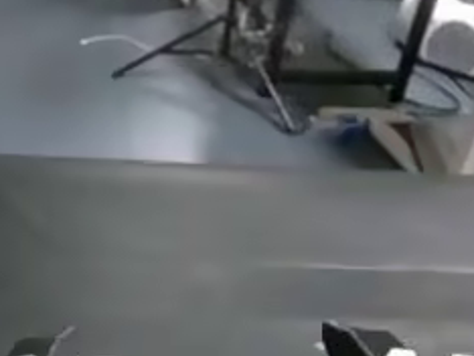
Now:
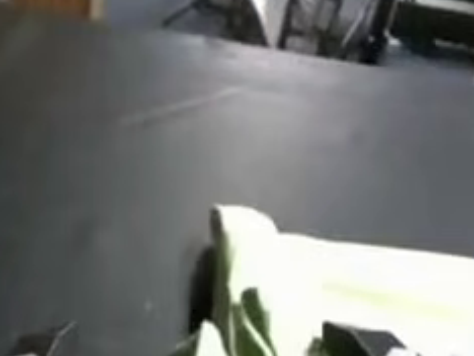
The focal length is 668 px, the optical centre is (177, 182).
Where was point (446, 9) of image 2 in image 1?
out of view
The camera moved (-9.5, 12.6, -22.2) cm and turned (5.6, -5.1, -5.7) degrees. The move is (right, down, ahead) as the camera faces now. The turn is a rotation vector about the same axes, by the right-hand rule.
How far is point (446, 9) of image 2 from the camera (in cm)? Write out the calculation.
Match in image 1: out of view, so can't triangulate
Estimated depth ≈ 381.5 cm
